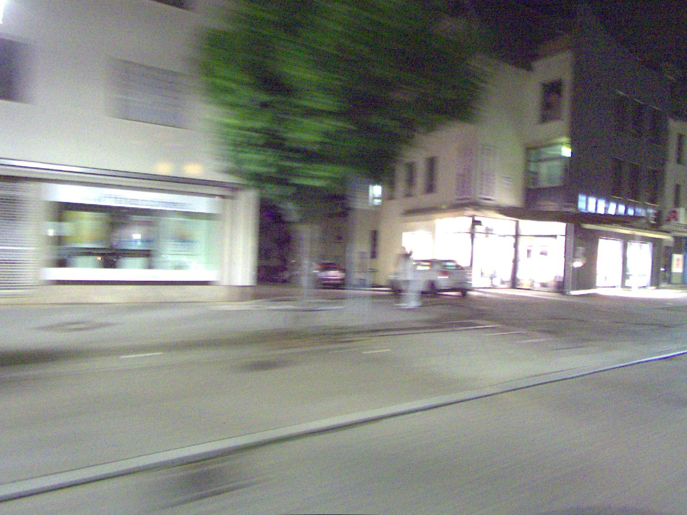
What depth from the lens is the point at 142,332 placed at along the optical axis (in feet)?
22.3

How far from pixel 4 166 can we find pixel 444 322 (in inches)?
395

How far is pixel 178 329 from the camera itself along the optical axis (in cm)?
719

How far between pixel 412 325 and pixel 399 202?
53.3 ft

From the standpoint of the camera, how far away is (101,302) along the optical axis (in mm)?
9559

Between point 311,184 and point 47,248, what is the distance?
269 inches

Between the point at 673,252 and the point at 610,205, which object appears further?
the point at 673,252

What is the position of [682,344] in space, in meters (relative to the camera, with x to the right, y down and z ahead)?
(6.27, 1.56, 8.00)

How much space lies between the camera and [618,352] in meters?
7.16

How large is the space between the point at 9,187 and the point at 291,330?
7.31 metres

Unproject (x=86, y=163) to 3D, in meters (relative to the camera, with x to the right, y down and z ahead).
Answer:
(-6.05, -2.13, 9.82)

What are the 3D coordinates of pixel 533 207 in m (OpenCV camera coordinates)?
(8.12, -2.04, 18.39)

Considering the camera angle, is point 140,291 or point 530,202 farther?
point 530,202

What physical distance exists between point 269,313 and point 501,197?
14.7 meters

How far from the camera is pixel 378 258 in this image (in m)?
26.0

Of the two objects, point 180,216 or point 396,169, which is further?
point 180,216

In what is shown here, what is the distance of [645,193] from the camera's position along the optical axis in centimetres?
2339

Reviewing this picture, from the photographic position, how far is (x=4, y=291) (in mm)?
9228

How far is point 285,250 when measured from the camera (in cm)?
4551

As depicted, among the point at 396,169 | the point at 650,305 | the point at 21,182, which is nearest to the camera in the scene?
the point at 396,169

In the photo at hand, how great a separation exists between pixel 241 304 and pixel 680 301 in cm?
1572

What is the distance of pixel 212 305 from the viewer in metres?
9.99

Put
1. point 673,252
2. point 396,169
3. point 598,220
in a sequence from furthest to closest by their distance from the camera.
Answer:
point 673,252 → point 598,220 → point 396,169
